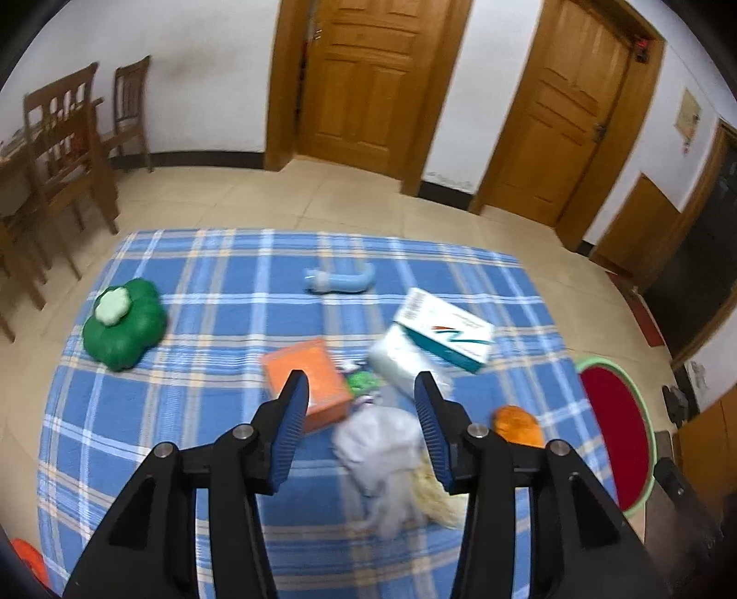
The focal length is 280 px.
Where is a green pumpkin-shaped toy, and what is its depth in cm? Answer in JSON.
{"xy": [125, 323], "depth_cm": 17.4}
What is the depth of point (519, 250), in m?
1.500
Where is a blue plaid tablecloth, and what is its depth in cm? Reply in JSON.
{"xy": [193, 257], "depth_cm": 26.9}
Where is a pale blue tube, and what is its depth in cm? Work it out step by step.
Pixel: (339, 282)
Endpoints: (305, 285), (376, 276)
Apparent size = √((376 - 305)² + (285 - 276)²) = 72 px
Real size ≈ 6.9 cm
Distance from the camera = focal length · real size / apparent size = 280 · 6.9 / 72 = 26.8 cm
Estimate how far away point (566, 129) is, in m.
1.281
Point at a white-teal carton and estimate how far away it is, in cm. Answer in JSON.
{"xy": [444, 330], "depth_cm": 24.0}
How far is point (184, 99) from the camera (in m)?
1.169
